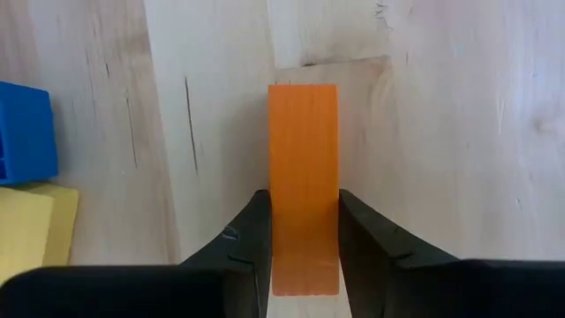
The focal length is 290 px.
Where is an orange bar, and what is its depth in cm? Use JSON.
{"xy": [303, 104], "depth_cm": 8.8}
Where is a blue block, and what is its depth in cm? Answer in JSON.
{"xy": [28, 149], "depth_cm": 9.5}
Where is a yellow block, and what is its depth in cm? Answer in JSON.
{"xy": [38, 204], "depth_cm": 9.1}
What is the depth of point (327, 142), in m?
0.088
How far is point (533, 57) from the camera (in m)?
0.096
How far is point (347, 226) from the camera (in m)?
0.085
